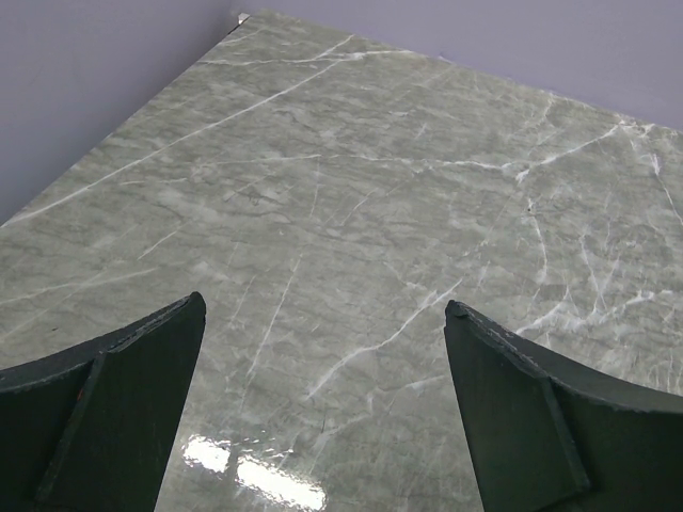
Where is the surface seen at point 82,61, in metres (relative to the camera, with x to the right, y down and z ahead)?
(-0.195, -0.150, 0.313)

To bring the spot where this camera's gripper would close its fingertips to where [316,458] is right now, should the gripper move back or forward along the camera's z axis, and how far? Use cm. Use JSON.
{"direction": "forward", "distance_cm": 5.8}

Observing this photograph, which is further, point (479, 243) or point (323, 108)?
point (323, 108)

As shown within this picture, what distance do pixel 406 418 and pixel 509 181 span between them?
22.2cm

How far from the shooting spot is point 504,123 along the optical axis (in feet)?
1.305

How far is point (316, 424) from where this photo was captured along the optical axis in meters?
0.217

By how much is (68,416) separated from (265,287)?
18.7 centimetres

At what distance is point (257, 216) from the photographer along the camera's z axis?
29.6 centimetres

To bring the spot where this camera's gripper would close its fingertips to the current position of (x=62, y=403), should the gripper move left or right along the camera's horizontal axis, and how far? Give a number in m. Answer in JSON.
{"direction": "left", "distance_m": 0.044}

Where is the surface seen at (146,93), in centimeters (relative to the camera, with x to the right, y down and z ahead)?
(-18.1, -15.5, 38.8)

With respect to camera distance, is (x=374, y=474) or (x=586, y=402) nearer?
(x=586, y=402)

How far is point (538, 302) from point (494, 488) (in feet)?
0.674

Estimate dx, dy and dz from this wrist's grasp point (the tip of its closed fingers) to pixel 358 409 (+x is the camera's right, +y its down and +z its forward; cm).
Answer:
(1.6, 6.3, 7.5)

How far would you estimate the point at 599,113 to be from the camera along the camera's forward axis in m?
0.427

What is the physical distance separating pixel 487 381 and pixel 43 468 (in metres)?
0.094

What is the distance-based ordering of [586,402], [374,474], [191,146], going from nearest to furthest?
[586,402] → [374,474] → [191,146]

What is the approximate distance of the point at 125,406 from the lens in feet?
0.315

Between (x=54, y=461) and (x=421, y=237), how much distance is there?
25.8 cm

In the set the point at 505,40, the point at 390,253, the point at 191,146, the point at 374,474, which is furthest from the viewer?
the point at 505,40

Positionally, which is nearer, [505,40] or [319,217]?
[319,217]

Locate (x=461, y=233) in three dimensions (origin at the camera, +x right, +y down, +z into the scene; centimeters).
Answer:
(9.0, -1.9, 30.8)

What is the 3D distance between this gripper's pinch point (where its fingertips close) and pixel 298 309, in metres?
0.109

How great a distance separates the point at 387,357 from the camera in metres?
0.243

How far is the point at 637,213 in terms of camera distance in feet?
1.124

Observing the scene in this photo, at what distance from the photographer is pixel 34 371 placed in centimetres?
8.0

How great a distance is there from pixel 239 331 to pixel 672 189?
0.390 m

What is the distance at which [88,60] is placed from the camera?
31.8 centimetres
